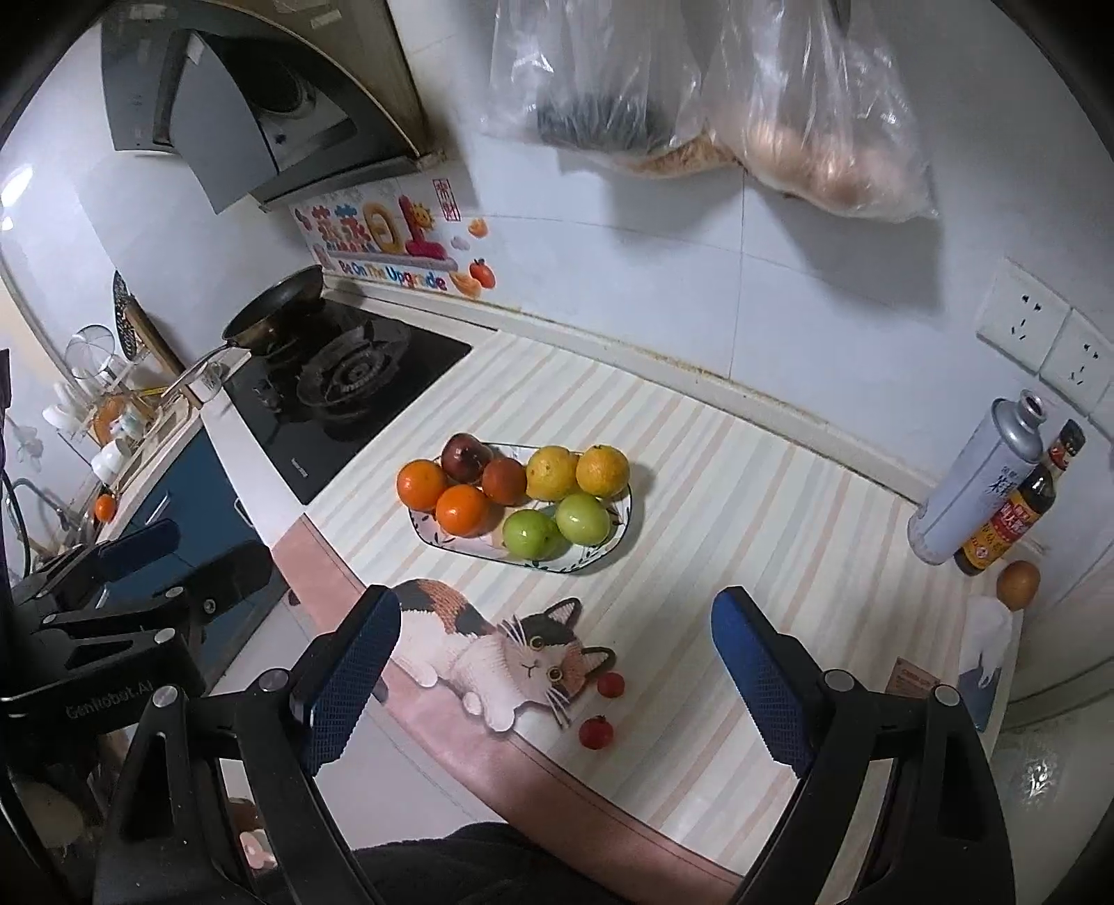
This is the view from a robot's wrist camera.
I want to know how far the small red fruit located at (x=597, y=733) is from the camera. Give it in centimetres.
approximately 34.3 cm
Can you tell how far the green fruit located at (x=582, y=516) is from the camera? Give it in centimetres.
approximately 44.4 cm
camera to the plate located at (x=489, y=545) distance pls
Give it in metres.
approximately 0.495 m
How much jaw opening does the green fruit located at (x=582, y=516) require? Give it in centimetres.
approximately 6.0 cm
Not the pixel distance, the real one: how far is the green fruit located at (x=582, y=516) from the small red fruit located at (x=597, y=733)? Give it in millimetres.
approximately 219 mm
